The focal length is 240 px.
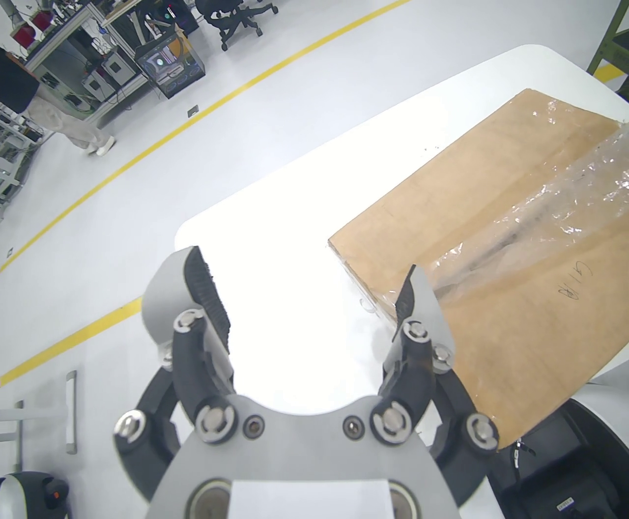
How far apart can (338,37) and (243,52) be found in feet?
3.13

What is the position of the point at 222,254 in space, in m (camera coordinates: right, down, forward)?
(-0.190, -0.016, 0.536)

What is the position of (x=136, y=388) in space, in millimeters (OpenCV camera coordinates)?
(-914, 683, 1213)

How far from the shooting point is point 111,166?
217.7 centimetres

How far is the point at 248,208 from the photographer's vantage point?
55.9 centimetres

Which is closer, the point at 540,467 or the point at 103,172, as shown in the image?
the point at 540,467

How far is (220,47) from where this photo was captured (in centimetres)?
235.0

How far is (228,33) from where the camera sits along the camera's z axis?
87.82 inches

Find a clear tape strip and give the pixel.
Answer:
(540, 207)

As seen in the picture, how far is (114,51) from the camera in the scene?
2069 mm

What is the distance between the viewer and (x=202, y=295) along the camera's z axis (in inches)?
4.11

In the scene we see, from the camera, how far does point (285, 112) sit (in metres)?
1.62

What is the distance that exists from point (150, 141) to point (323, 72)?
1.65 metres

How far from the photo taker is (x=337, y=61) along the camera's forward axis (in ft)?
5.42

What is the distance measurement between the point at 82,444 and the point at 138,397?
1.610ft

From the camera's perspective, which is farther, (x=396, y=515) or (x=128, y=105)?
(x=128, y=105)

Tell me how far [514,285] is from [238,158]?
5.658 feet

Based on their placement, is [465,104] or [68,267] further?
[68,267]
